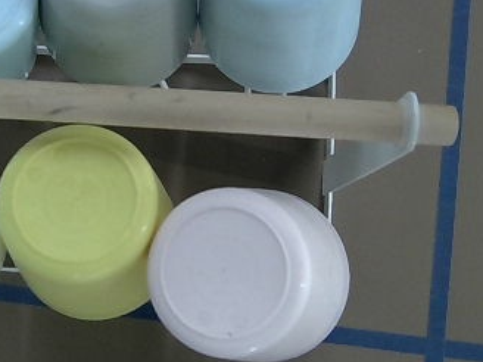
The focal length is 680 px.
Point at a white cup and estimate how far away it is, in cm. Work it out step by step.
Position in the image: (248, 262)
Opposite edges: (248, 189), (248, 359)
Size in pixels = 359 − 189 = 170 px
Actual size ≈ 5.7 cm
Distance from the camera = focal length × actual size ÷ size in pixels = 680 × 5.7 ÷ 170 = 22.8 cm
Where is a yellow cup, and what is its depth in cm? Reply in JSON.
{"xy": [84, 203], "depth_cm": 23.4}
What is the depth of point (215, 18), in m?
0.276
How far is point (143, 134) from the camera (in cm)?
39.7
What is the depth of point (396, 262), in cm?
38.3
